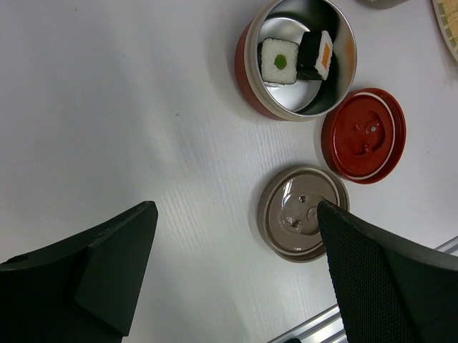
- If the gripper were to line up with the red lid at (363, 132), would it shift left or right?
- To center on the red lid at (363, 132), the arm must translate right.
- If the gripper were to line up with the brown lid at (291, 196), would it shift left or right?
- To center on the brown lid at (291, 196), the arm must translate right.
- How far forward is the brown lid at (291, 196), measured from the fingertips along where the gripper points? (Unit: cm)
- Depth-wise, along the approach, the brown lid at (291, 196) lies in front of the fingers by 10.6 cm.
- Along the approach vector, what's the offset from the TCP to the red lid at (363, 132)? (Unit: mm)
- Looking down the gripper's axis, the fingertips are behind the red lid at (363, 132) by 182 mm.
